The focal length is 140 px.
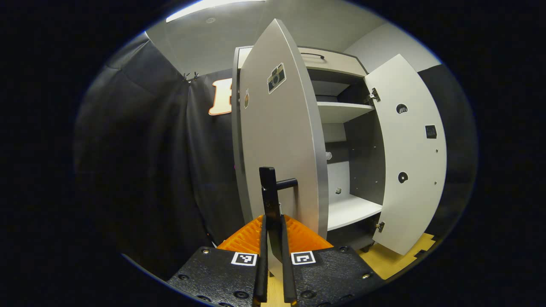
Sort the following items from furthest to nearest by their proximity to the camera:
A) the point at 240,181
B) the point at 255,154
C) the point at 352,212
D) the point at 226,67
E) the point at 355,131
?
1. the point at 226,67
2. the point at 355,131
3. the point at 352,212
4. the point at 240,181
5. the point at 255,154

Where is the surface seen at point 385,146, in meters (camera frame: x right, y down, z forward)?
(0.389, -0.036, 0.350)

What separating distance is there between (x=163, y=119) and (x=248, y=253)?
2.602 ft

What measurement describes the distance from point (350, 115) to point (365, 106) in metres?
0.107

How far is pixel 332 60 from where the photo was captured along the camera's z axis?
13.07 inches

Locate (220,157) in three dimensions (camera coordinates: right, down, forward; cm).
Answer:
(-27.5, 1.1, 69.0)

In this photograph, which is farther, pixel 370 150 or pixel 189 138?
pixel 189 138

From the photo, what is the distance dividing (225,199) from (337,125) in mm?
744

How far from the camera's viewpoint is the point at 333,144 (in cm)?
61.2

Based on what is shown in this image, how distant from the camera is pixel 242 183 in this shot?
303 millimetres

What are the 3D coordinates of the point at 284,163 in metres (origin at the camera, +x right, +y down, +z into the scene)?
(0.014, 0.010, 0.155)

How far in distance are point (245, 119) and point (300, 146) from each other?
0.592ft

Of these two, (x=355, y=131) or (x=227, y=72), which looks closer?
(x=355, y=131)

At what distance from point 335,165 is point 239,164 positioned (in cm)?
50.4

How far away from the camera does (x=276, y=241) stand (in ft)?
0.356

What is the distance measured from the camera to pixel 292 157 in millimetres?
141

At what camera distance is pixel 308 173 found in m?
0.120

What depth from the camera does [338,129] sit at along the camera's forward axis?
610mm

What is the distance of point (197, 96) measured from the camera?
0.669 m

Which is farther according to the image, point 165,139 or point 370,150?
point 165,139

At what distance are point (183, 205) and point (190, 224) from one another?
0.472 ft

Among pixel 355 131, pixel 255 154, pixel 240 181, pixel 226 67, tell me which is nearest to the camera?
pixel 255 154

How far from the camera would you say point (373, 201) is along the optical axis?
0.434 m
